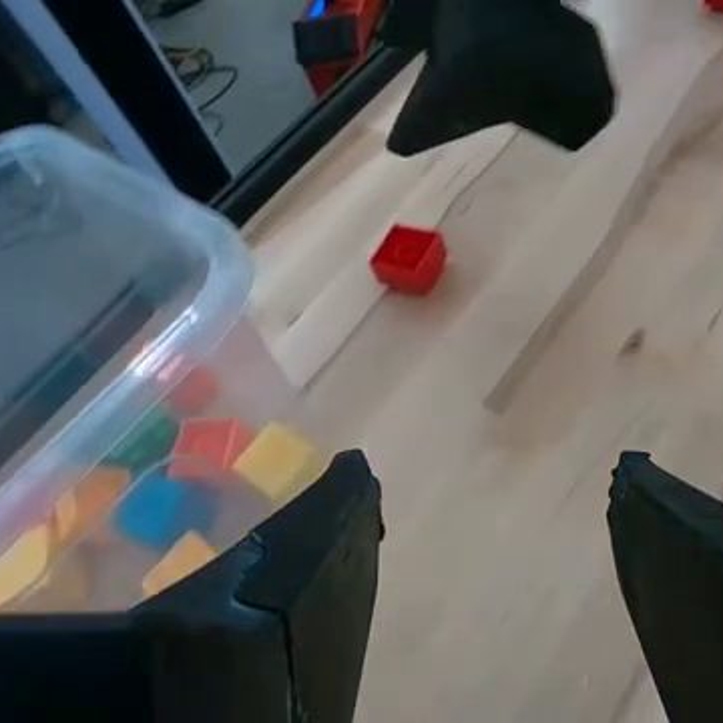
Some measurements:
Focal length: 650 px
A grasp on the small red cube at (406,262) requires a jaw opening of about 4 cm.
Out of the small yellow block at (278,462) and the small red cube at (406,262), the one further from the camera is the small red cube.
